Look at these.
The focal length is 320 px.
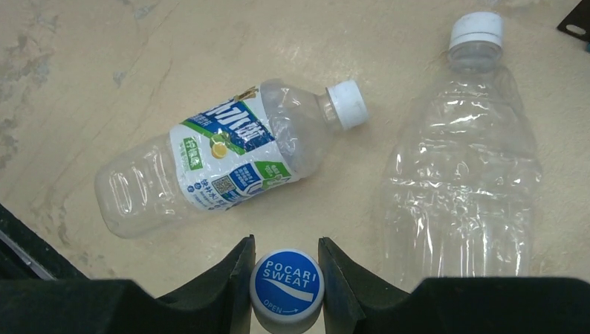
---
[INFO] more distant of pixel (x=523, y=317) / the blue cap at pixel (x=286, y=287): The blue cap at pixel (x=286, y=287).
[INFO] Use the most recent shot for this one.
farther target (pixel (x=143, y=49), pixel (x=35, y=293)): Pixel (x=143, y=49).
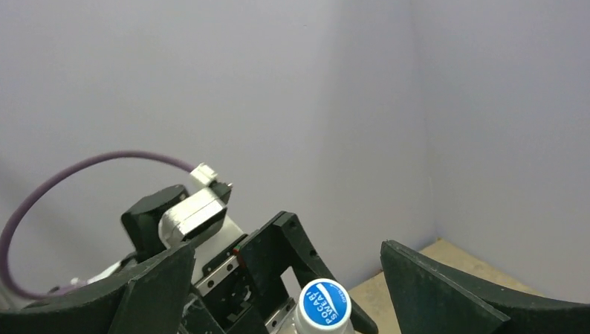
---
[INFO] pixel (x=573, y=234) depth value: 63cm.
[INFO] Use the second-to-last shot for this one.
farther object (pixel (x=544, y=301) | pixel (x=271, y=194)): Pixel (x=271, y=194).
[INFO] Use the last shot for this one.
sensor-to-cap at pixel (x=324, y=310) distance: 18cm.
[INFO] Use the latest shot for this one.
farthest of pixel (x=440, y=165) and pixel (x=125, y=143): Pixel (x=440, y=165).
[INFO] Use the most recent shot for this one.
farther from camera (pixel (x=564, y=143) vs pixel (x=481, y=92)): Pixel (x=481, y=92).
